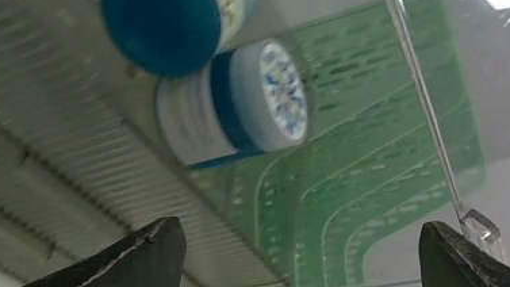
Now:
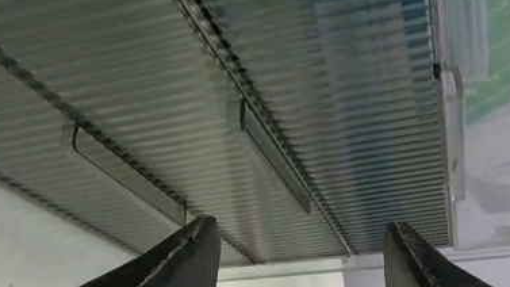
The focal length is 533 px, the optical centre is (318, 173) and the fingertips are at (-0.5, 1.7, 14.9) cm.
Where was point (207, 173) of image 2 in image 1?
[65, 224]
